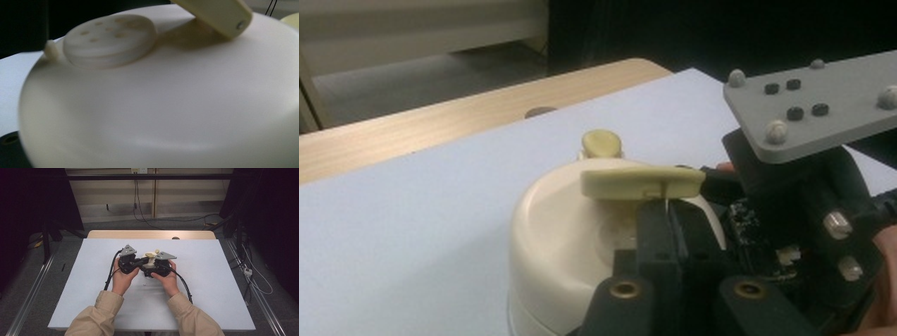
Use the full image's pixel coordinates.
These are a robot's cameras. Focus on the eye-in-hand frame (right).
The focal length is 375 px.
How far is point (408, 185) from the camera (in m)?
0.283
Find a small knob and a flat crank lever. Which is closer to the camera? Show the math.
Small knob: at (604, 142), depth ~ 16.8 cm
Flat crank lever: at (639, 183), depth ~ 10.0 cm
Compare the depths: 10.0 < 16.8
Closer to the camera: flat crank lever
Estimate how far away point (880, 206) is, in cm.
9.6
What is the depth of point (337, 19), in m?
1.114
